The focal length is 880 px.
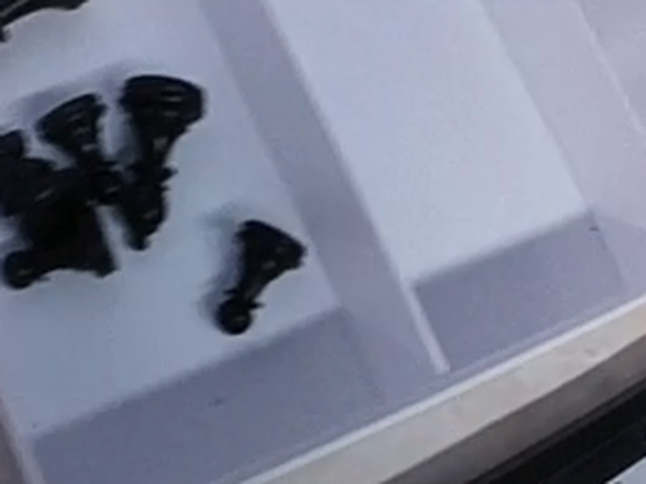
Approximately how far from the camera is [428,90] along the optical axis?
23.0cm

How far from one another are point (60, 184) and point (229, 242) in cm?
4.1

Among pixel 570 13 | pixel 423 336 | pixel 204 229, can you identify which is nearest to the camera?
pixel 423 336

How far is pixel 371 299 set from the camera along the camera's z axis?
0.187 m

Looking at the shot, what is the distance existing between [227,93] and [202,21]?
0.070 feet

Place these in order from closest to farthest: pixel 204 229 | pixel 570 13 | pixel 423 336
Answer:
pixel 423 336 < pixel 204 229 < pixel 570 13

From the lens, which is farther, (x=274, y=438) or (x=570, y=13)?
(x=570, y=13)

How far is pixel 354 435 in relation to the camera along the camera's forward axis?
0.514 ft

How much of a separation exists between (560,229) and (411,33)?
0.216ft

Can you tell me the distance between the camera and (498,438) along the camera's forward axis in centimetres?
20.5

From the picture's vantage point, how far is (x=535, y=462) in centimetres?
19.0

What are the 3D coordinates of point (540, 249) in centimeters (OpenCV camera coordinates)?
(5.7, 0.1, 22.5)

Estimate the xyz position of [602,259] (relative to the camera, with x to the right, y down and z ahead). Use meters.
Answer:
(0.075, 0.004, 0.230)

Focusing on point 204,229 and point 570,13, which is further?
point 570,13

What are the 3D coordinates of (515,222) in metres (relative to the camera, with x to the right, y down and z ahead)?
(0.050, -0.006, 0.225)

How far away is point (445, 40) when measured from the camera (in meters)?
0.237

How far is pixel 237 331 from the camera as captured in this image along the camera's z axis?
0.189 metres

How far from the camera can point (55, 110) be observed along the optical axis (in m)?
0.186

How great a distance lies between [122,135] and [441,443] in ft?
0.335

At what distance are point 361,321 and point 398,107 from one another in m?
0.061

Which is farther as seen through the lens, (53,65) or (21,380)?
(53,65)

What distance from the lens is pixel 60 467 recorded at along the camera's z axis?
0.170 metres

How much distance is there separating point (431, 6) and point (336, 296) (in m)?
0.092
